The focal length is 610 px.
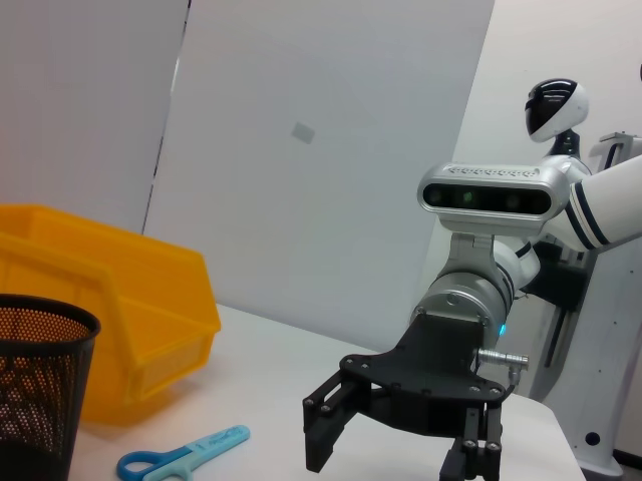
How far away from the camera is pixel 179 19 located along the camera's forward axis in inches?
33.23

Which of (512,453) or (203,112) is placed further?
(203,112)

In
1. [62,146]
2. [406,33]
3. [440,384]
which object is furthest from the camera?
[406,33]

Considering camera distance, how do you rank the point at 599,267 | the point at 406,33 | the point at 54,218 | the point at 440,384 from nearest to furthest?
the point at 440,384
the point at 54,218
the point at 406,33
the point at 599,267

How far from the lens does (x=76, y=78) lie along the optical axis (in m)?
0.666

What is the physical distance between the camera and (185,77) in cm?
86.7

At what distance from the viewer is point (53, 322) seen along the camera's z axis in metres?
0.384

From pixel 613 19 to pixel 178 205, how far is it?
2.087 metres

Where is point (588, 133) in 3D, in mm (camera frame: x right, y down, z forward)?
(1039, -416, 2338)

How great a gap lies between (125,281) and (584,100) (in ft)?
6.232

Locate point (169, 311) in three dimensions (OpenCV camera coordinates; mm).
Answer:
(-134, 63, 566)

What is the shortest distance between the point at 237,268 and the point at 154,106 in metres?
0.251

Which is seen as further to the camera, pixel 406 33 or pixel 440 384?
pixel 406 33

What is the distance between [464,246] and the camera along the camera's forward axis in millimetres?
458

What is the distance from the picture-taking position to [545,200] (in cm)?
38.8

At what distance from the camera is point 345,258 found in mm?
852

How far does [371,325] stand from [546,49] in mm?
1883

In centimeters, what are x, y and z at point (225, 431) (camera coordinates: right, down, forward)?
(-7.0, 14.8, 48.1)

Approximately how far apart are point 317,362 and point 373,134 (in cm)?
31.7

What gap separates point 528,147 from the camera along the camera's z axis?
2343mm

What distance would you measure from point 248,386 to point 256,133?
0.389m

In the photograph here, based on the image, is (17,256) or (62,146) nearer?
(17,256)

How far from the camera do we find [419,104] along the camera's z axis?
0.817 m
